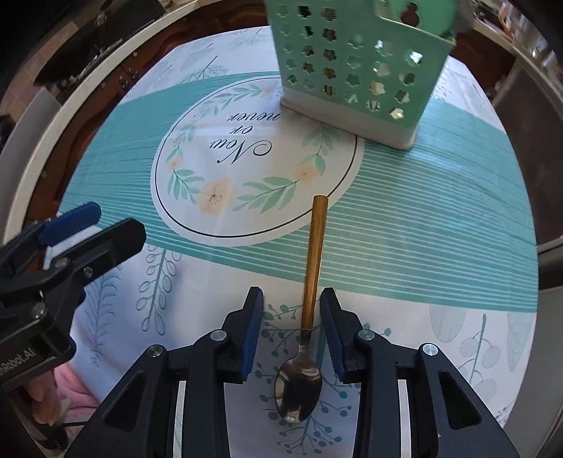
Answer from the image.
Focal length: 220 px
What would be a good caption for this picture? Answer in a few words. Robot gripper reaching for a spoon
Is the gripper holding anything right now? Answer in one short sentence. No, its fingers are open on either side of the spoon without clearly gripping it.
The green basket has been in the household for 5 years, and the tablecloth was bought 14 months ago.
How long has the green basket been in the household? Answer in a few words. 5 years
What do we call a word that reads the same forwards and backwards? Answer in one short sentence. It is called a palindrome.
Can you tell me which is farther away, the gold-handled steel spoon at (x=309, y=299) or point (x=153, y=117)? point (x=153, y=117)
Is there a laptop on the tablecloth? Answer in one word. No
